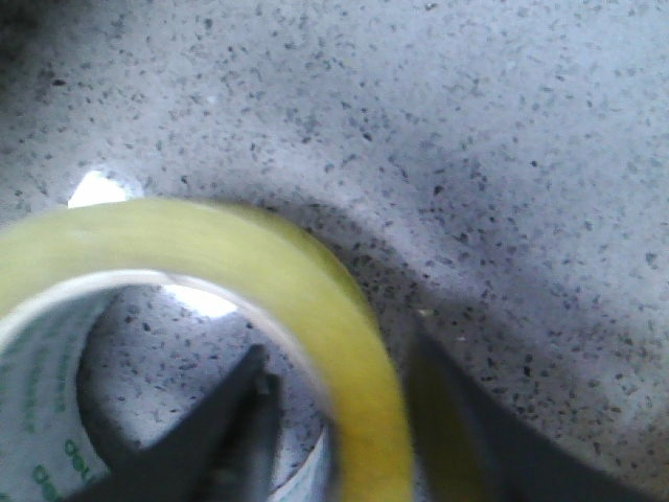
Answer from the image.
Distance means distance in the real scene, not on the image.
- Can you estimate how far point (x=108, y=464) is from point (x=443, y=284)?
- Around 11.5 cm.
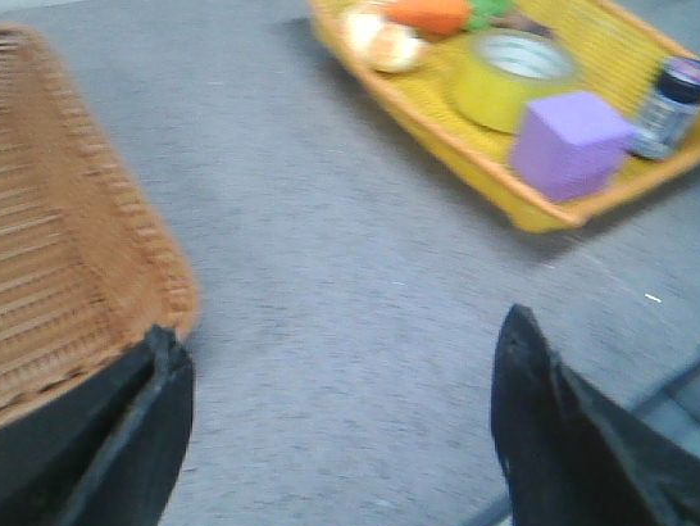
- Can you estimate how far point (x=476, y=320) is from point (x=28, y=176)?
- Around 33.1 cm.
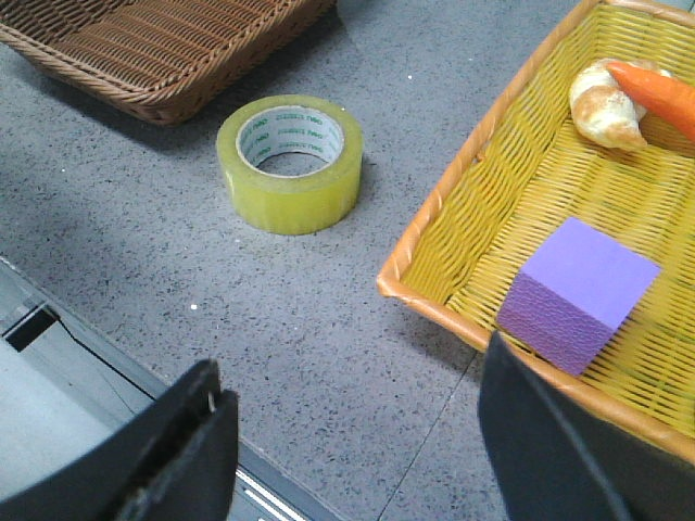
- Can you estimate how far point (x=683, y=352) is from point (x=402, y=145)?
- Around 26.5 cm.
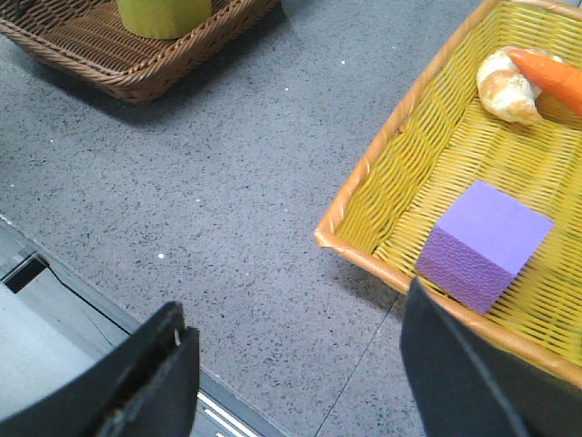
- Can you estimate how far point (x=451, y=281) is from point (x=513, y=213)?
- Around 6.4 cm.
